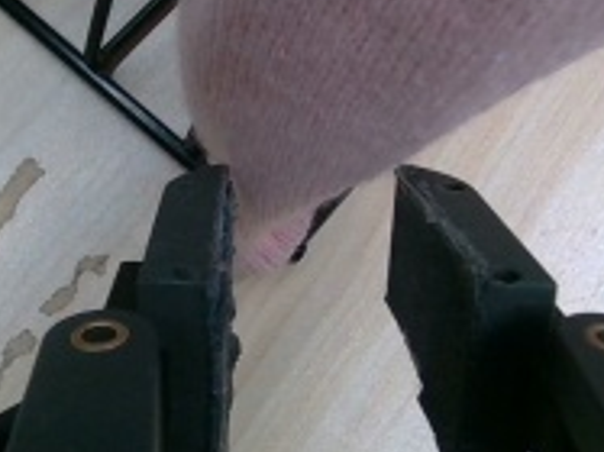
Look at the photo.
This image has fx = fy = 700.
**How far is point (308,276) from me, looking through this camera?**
About 16.4 centimeters.

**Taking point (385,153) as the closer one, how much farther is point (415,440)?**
About 8.0 centimeters.

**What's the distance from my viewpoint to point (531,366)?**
About 7.9 centimeters.

